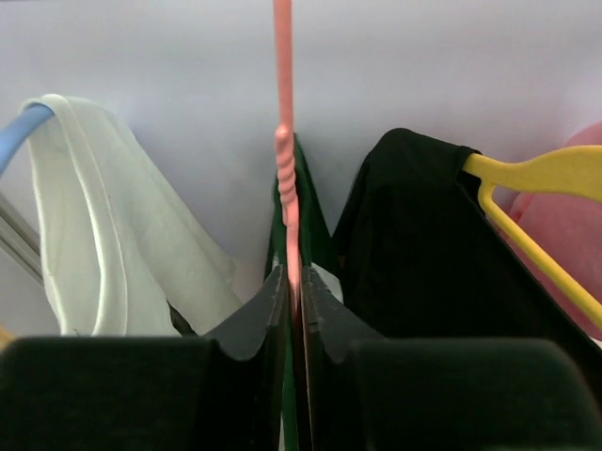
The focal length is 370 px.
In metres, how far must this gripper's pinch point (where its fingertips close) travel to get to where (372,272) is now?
0.219

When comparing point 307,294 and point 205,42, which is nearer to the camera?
point 307,294

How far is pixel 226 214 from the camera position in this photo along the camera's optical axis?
428 millimetres

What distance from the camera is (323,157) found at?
35.9cm

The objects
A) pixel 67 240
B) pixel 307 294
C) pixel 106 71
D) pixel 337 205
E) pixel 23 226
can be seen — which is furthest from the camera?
pixel 23 226

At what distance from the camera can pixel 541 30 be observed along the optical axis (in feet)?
0.859

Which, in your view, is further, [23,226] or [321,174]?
[23,226]

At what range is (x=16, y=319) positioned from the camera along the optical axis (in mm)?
487

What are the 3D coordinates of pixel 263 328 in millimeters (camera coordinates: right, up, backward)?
(-9, -23, -84)

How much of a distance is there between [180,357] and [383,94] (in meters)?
0.311

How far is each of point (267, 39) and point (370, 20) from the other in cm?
7.8

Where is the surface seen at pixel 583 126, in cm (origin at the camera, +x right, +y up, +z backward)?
(24.2, 8.8, -31.2)

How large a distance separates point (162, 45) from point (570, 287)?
31.6 cm

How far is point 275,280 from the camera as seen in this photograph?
0.124 meters

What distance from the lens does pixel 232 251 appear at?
0.480 meters

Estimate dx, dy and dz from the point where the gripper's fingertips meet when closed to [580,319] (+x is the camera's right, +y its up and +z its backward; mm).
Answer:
(127, -22, -13)

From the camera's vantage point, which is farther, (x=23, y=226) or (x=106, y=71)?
(x=23, y=226)

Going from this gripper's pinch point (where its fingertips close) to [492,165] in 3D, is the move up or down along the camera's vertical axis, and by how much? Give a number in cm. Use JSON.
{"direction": "up", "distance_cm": 5.4}

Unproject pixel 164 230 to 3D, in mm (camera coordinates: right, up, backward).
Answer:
(-112, -1, -296)

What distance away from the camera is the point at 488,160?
203mm

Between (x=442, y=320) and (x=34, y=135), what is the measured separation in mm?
276

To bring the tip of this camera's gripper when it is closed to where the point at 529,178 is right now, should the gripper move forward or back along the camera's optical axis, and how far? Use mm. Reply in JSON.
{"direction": "forward", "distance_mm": 28}

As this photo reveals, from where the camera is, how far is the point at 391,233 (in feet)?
1.041

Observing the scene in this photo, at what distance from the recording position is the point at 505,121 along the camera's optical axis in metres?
0.315

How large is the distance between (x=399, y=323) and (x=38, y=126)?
0.290 m

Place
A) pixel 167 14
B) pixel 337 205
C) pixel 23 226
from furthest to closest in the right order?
pixel 23 226 → pixel 337 205 → pixel 167 14

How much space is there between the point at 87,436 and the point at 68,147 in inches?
8.90
